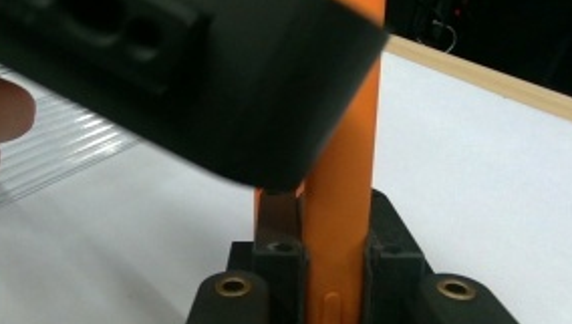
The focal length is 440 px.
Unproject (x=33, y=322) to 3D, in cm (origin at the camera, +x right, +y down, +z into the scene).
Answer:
(-10.8, 6.9, 18.0)

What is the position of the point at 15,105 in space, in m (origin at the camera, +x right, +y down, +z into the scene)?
(-0.066, -0.014, 0.105)

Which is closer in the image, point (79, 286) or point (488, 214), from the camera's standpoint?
point (79, 286)

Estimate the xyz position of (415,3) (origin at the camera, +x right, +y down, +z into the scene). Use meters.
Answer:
(0.385, -0.472, 1.334)

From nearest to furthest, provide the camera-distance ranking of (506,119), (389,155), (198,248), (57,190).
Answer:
(198,248)
(57,190)
(389,155)
(506,119)

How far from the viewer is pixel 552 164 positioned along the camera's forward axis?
0.298 meters

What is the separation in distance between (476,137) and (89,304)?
271 mm

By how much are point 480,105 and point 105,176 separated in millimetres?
287

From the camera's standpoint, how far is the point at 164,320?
0.185 m

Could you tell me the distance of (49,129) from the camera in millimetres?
288

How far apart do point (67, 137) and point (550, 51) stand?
1389 millimetres

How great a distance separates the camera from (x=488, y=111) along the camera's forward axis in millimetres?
351

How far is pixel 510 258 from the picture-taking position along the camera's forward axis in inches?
8.97

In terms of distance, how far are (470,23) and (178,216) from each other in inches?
65.59

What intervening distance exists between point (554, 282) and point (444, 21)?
5.246 feet

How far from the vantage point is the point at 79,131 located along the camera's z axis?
0.288 m

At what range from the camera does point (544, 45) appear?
1.311m

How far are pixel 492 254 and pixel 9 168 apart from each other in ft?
0.913

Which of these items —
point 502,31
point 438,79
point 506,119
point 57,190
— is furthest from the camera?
point 502,31

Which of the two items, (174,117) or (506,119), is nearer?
(174,117)

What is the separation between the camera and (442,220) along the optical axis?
0.248 metres

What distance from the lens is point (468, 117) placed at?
13.42 inches
